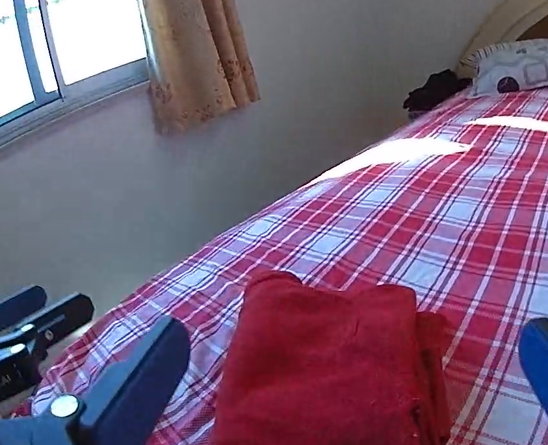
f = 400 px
Range to the spot at [387, 68]? I need it in cm. The depth of the spot at [387, 68] is 209 centimeters.
the spot at [392, 277] or the spot at [105, 50] nearer to camera Of the spot at [392, 277] and the spot at [105, 50], the one in front from the camera's view is the spot at [392, 277].
Need the closer of the spot at [263, 69] and the spot at [66, 72] to the camera. The nearer to the camera, of the spot at [263, 69] and the spot at [66, 72], is the spot at [66, 72].
